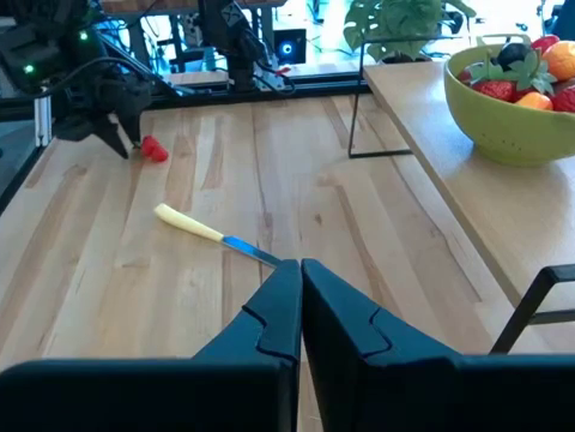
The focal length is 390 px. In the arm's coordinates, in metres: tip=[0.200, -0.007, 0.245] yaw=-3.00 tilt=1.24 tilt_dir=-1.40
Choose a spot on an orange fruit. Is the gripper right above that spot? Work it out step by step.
Orange fruit: pixel (566, 55)
Going straight down, the gripper lands: below the picture
Error right in the picture ≈ 0.210 m
Error up in the picture ≈ 0.228 m
Picture right, in the arm's axes = (cos(yaw), sin(yaw)) = (cos(-3.00), sin(-3.00)) = (-0.990, -0.141)
Picture up, in the arm's axes = (-sin(yaw), cos(yaw)) = (0.141, -0.990)
Move = error right * picture right + error up * picture up = 0.210 * (-0.990, -0.141) + 0.228 * (0.141, -0.990) = (-0.176, -0.255) m
Target = tip + move = (0.200, -0.007) + (-0.176, -0.255) = (0.024, -0.262) m
Length of the move = sqrt((-0.176)^2 + (-0.255)^2) = 0.310 m
Lined up (within 0.02 m)? 0.310 >= 0.02, so no
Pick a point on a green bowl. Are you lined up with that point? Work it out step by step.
Green bowl: pixel (520, 136)
Going straight down, the gripper lands: below the picture
Error right in the picture ≈ 0.171 m
Error up in the picture ≈ 0.188 m
Picture right, in the arm's axes = (cos(yaw), sin(yaw)) = (cos(-3.00), sin(-3.00)) = (-0.990, -0.141)
Picture up, in the arm's axes = (-sin(yaw), cos(yaw)) = (0.141, -0.990)
Move = error right * picture right + error up * picture up = 0.171 * (-0.990, -0.141) + 0.188 * (0.141, -0.990) = (-0.143, -0.210) m
Target = tip + move = (0.200, -0.007) + (-0.143, -0.210) = (0.057, -0.217) m
Length of the move = sqrt((-0.143)^2 + (-0.210)^2) = 0.254 m
Lined up (within 0.02 m)? 0.254 >= 0.02, so no
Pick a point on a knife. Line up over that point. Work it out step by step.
Knife: pixel (174, 217)
Going straight down, the gripper lands: below the picture
Error right in the picture ≈ -0.157 m
Error up in the picture ≈ 0.319 m
Picture right, in the arm's axes = (cos(yaw), sin(yaw)) = (cos(-3.00), sin(-3.00)) = (-0.990, -0.141)
Picture up, in the arm's axes = (-sin(yaw), cos(yaw)) = (0.141, -0.990)
Move = error right * picture right + error up * picture up = -0.157 * (-0.990, -0.141) + 0.319 * (0.141, -0.990) = (0.200, -0.294) m
Target = tip + move = (0.200, -0.007) + (0.200, -0.294) = (0.400, -0.301) m
Length of the move = sqrt(0.200^2 + (-0.294)^2) = 0.356 m
Lined up before the move (within 0.02 m)? 0.356 >= 0.02, so no
